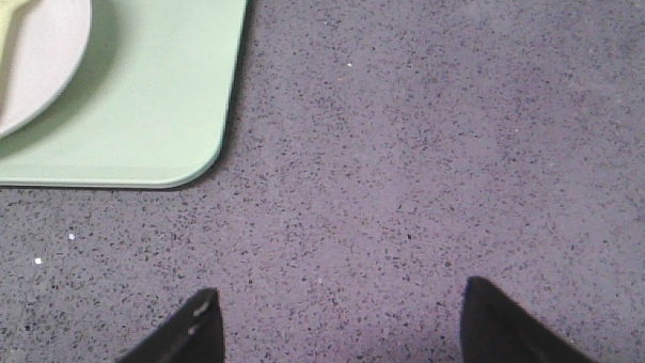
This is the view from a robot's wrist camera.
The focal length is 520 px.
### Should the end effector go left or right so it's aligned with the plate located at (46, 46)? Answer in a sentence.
For the plate located at (46, 46), it's left.

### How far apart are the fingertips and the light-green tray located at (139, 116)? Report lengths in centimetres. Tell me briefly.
Roughly 28.9 cm.

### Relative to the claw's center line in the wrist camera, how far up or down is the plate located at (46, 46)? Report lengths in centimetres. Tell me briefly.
A correction of 2.5 cm up.

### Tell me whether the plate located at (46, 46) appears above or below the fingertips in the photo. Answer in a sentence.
The plate located at (46, 46) appears above the fingertips in the photo.

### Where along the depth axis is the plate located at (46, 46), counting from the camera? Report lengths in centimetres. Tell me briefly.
Depth: 39.1 cm.

